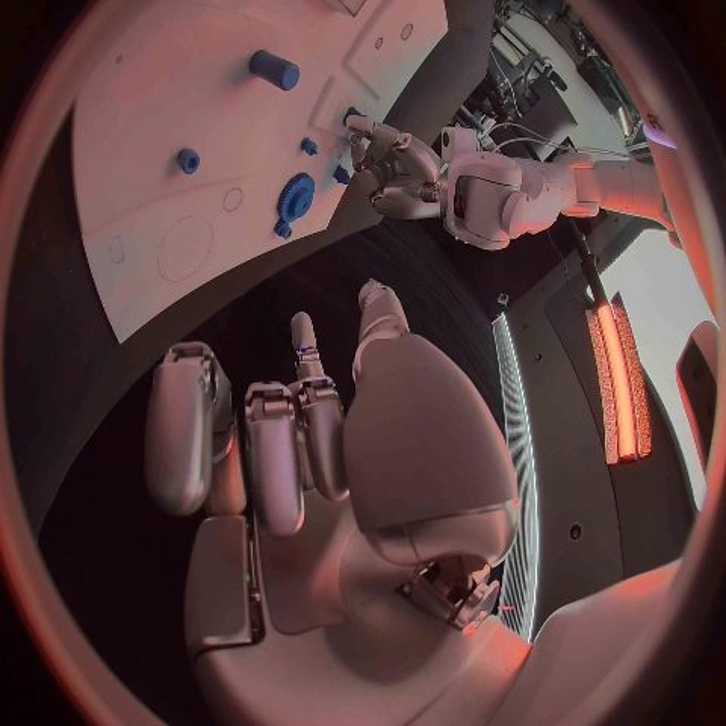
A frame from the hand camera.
depth of the point at (183, 316) - 205 millimeters
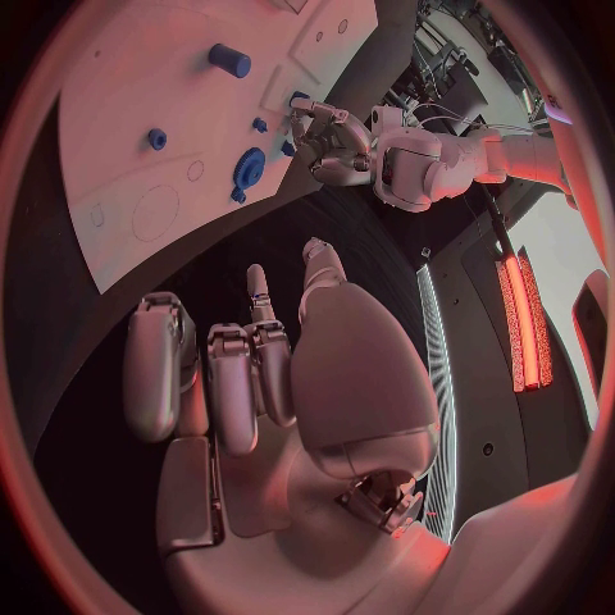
depth of the point at (242, 149) - 200 millimeters
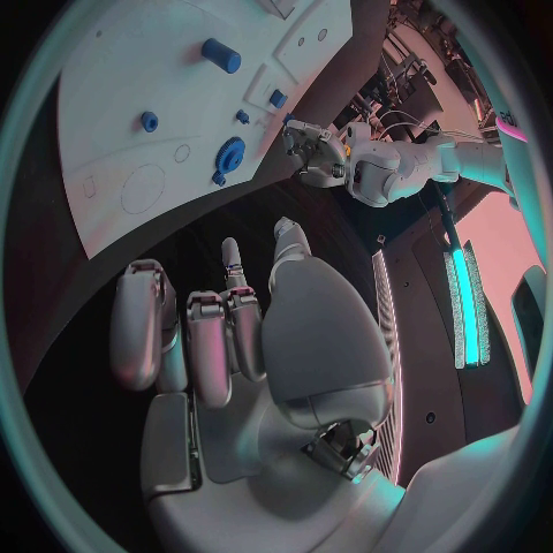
depth of the point at (310, 201) - 1653 millimeters
